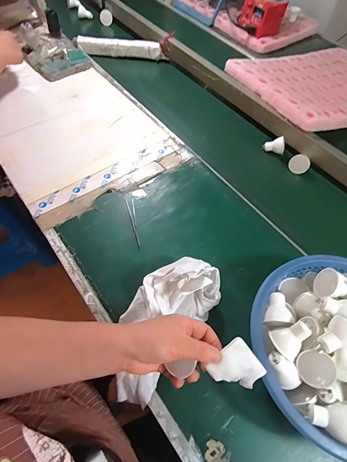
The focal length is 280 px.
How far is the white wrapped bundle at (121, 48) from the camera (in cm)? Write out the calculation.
Edge pixels: (76, 44), (161, 51)
Physical size across the line of sight ≈ 29.9 cm
Size in pixels = sqrt((161 - 76)^2 + (51 - 44)^2) = 85 px
Depth = focal length * physical size / size in pixels = 280 * 29.9 / 85 = 98.5 cm
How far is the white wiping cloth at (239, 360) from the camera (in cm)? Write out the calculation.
Edge pixels: (221, 351), (252, 388)
Physical size across the line of sight ≈ 5.9 cm
Size in pixels = sqrt((252 - 221)^2 + (388 - 351)^2) = 48 px
Depth = focal length * physical size / size in pixels = 280 * 5.9 / 48 = 34.4 cm
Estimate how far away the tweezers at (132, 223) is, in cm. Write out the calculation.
Edge pixels: (129, 199), (138, 248)
Physical size across the line of sight ≈ 10.8 cm
Size in pixels = sqrt((138 - 129)^2 + (248 - 199)^2) = 50 px
Depth = focal length * physical size / size in pixels = 280 * 10.8 / 50 = 60.5 cm
